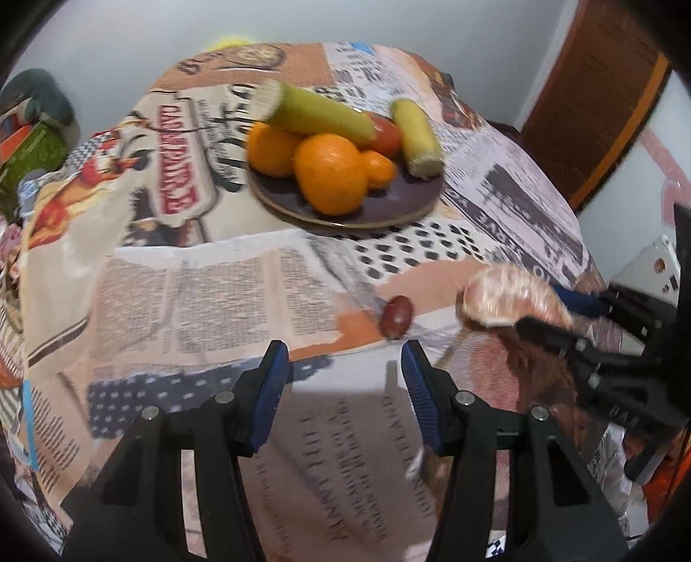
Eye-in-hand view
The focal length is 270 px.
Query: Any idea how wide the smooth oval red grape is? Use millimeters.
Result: 20 millimeters
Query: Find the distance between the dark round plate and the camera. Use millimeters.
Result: 217 millimeters
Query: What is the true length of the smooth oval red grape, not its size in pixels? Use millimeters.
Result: 29 millimeters
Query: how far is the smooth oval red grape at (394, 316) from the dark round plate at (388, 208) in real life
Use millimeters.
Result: 100 millimeters
